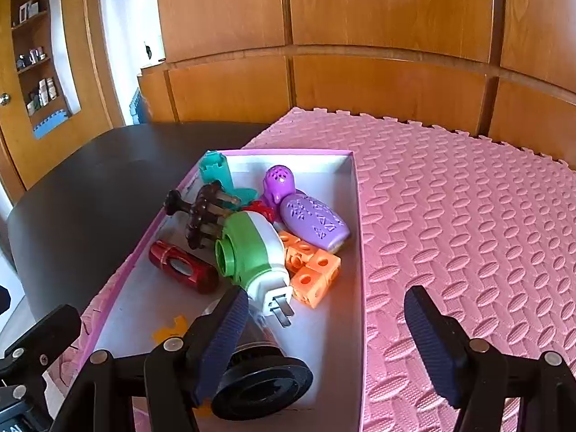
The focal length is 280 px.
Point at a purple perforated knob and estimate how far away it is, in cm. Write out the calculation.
Pixel: (280, 185)
Edges: (262, 198), (291, 172)
Apparent span = sqrt((291 - 262)**2 + (198 - 172)**2) = 39 px
Real span ~ 3.9 cm
Depth = focal length * real span / apparent span = 280 * 3.9 / 39 = 28.0 cm
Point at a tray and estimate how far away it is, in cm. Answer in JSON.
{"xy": [327, 337], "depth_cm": 17.8}
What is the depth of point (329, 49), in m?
0.45
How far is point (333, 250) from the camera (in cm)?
22.6
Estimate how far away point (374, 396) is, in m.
0.15
